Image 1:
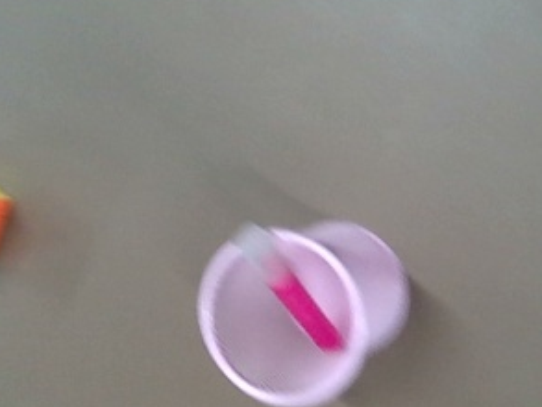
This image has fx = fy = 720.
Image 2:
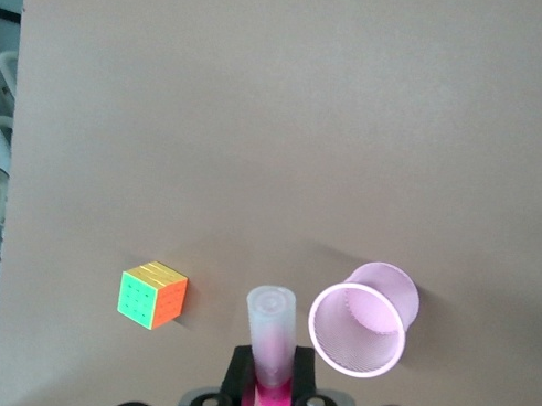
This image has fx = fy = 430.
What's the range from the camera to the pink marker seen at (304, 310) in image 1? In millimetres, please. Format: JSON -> {"estimate_mm": 393}
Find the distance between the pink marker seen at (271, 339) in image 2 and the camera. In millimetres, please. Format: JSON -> {"estimate_mm": 141}
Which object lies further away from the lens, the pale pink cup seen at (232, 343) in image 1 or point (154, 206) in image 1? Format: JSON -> {"estimate": "point (154, 206) in image 1"}
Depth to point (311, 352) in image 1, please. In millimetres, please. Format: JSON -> {"estimate_mm": 432}
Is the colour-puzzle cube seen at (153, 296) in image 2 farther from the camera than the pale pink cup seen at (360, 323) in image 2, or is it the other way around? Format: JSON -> {"estimate": "colour-puzzle cube"}
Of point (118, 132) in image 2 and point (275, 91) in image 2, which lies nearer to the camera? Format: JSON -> {"estimate": "point (275, 91) in image 2"}
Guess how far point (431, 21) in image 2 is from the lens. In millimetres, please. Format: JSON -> {"estimate_mm": 405}
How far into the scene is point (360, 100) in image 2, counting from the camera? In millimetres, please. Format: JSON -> {"estimate_mm": 445}
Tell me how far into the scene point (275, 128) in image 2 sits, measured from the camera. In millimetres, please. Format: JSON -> {"estimate_mm": 497}
